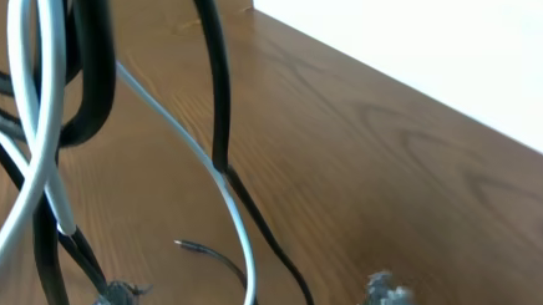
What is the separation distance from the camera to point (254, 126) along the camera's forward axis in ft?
2.02

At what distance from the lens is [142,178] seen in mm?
535

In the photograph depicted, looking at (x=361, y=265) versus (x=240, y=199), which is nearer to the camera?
(x=361, y=265)

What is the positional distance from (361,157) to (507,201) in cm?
17.0

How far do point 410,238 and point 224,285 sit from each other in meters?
0.20

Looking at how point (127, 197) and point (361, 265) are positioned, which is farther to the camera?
point (127, 197)

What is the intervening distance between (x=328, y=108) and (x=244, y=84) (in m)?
0.17

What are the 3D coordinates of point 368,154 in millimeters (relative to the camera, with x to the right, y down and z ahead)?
(126, 4, 546)

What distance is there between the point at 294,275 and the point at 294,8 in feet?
2.13

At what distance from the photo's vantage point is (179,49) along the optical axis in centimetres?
86.4

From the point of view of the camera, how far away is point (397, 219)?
454 millimetres

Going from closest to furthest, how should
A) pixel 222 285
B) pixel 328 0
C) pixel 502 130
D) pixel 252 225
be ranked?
pixel 222 285
pixel 252 225
pixel 502 130
pixel 328 0

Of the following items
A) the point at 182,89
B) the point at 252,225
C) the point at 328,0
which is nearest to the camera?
the point at 252,225

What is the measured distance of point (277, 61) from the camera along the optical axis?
782mm

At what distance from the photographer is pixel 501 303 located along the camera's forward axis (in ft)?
1.21

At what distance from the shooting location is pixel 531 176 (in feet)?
1.63

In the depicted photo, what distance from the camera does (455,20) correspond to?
1.871 feet

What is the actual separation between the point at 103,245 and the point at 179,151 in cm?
18.2

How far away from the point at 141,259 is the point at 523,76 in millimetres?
500

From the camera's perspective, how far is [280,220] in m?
0.46

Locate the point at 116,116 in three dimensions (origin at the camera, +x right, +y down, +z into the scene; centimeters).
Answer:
(-26.2, -6.1, 66.7)

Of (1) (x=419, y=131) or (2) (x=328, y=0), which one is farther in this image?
(2) (x=328, y=0)

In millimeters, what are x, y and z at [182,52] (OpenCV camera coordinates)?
(-187, -208, 847)
